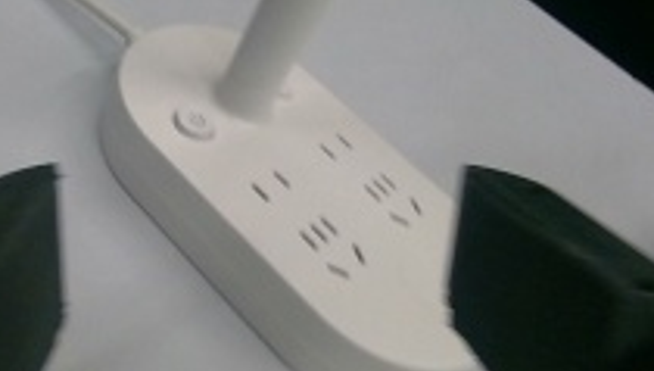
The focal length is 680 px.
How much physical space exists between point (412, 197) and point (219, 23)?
14.9 cm

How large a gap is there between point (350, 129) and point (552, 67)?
27.1 centimetres

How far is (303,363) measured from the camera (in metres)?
0.230

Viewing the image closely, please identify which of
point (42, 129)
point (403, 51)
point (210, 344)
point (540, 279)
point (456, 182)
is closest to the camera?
point (540, 279)

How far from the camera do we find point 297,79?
0.298m

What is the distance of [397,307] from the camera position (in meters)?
0.236

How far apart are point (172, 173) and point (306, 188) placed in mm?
51

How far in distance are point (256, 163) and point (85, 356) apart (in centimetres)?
9.2

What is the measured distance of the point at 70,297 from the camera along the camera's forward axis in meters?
0.211

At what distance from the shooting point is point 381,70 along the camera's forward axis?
40.0cm

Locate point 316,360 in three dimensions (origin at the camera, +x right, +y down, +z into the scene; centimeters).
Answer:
(-0.4, 5.7, 22.7)

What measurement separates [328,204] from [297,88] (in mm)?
63

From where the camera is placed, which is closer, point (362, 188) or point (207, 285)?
point (207, 285)

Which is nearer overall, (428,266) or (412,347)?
(412,347)

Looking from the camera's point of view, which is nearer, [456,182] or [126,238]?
[126,238]

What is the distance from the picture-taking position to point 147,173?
0.239 m

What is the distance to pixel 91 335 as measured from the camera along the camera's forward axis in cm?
20.7

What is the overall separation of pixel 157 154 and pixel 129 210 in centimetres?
2.8

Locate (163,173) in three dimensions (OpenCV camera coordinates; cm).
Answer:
(-5.8, -0.4, 23.4)

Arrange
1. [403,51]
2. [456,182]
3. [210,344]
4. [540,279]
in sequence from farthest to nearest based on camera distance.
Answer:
[403,51] → [456,182] → [210,344] → [540,279]

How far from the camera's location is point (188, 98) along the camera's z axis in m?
0.256

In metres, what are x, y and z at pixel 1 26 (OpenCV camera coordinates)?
(-0.143, -0.070, 0.276)

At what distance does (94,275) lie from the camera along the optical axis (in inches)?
8.71
